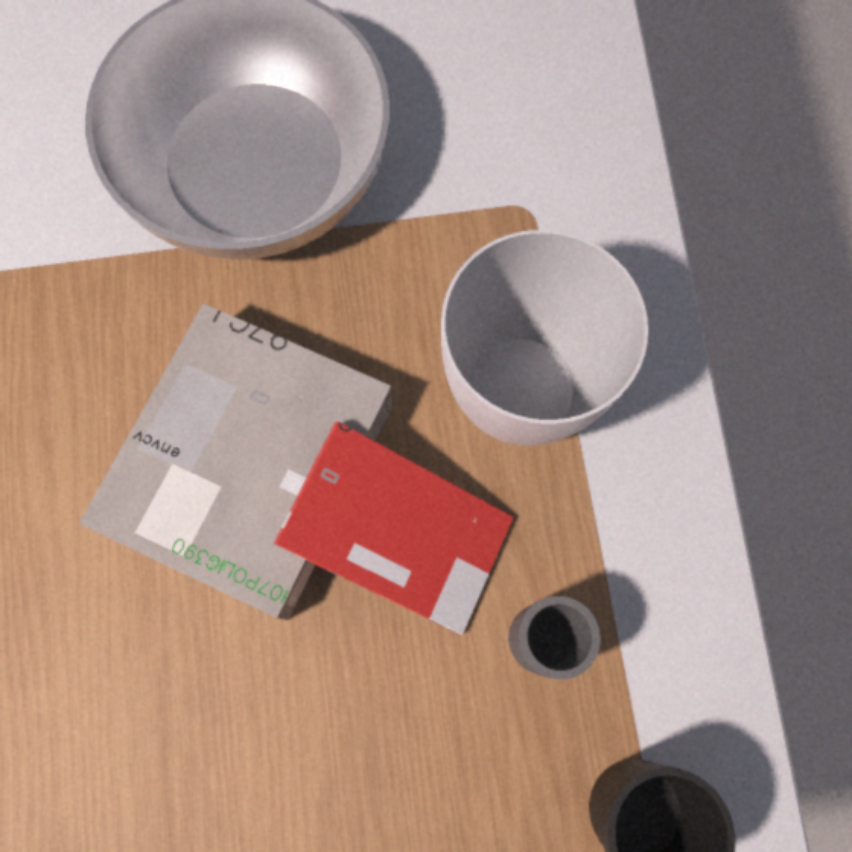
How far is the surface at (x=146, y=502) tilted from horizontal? 0 deg
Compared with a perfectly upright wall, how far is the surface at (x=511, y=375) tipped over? 90 deg
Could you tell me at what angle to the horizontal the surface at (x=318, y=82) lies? 44 deg
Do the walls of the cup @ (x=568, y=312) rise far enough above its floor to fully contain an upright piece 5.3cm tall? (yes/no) yes
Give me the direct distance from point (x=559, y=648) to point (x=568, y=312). 15.4cm
